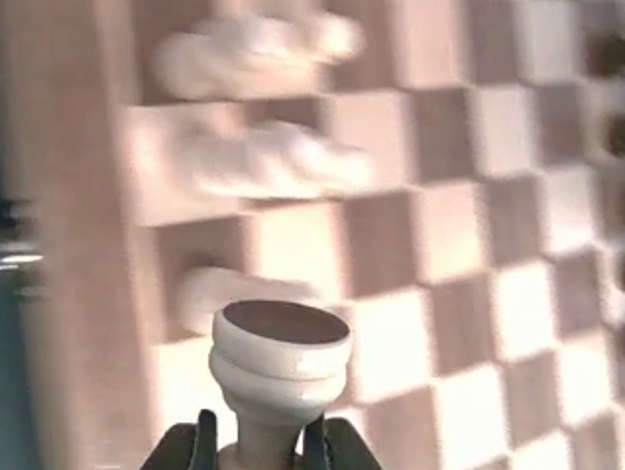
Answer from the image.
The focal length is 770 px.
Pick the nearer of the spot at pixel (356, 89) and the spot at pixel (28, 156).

spot at pixel (28, 156)

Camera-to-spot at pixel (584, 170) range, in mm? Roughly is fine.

288

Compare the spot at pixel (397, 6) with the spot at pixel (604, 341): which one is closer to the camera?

spot at pixel (397, 6)

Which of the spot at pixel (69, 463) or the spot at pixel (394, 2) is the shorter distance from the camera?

spot at pixel (69, 463)

